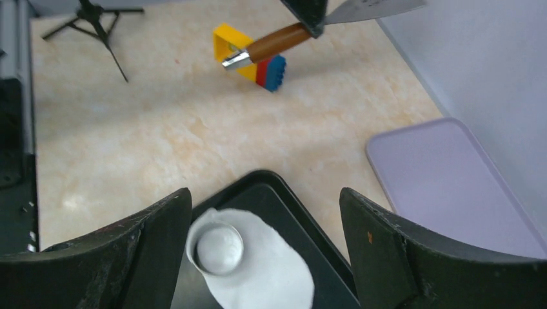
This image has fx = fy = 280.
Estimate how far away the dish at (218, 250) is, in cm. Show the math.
Physical size ≈ 7.4 cm
Opposite edges: (215, 221), (215, 275)
Apparent size = 275 - 221 = 54 px
Depth = focal length · physical size / apparent size = 280 · 7.4 / 54 = 38.4 cm
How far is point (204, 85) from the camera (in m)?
0.512
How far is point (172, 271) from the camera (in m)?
0.118
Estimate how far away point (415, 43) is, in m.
0.595
